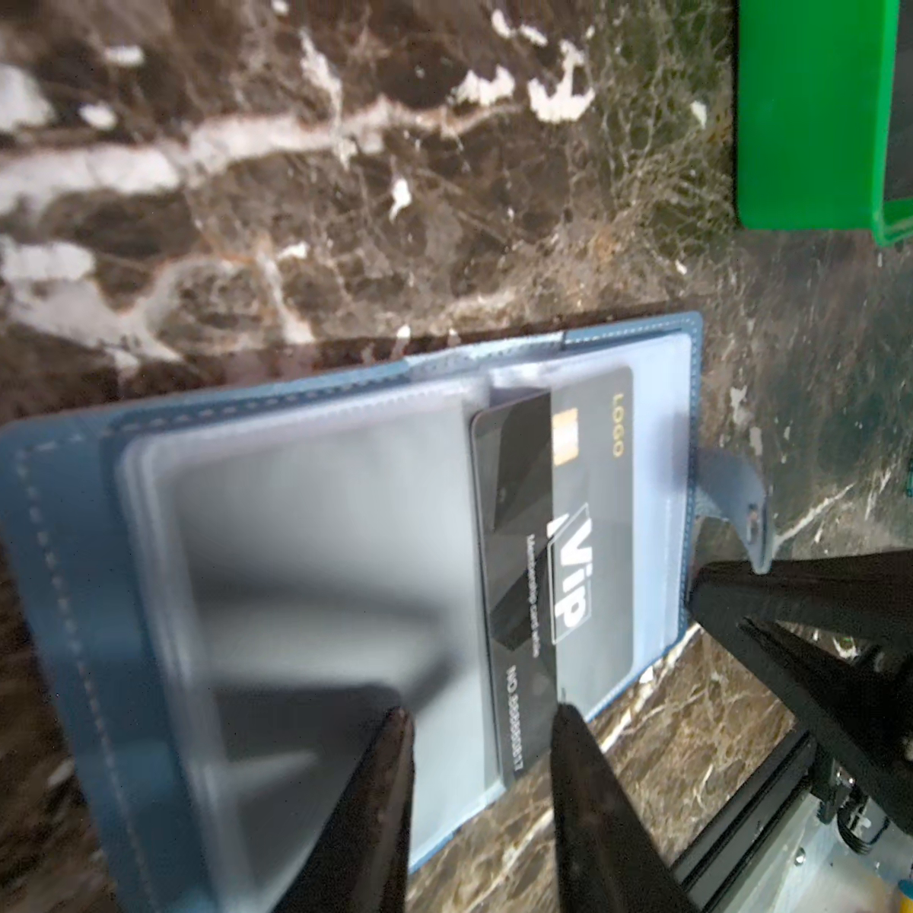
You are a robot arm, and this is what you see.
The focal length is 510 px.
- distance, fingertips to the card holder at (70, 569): 0.068 m.
